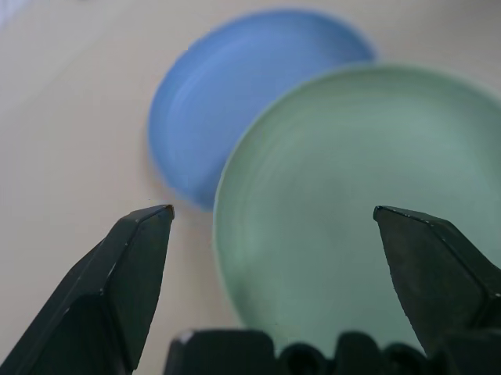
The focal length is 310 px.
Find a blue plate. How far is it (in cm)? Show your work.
Pixel: (234, 94)
Edges: (157, 166), (324, 15)
Apparent span = √((324 − 157)² + (166 − 15)²) = 225 px
Physical span ≈ 17.9 cm
Depth = focal length × physical span ÷ apparent span = 310 × 17.9 ÷ 225 = 24.7 cm
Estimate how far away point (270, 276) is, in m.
0.180
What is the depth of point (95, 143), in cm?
29.4
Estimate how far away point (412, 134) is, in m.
0.188
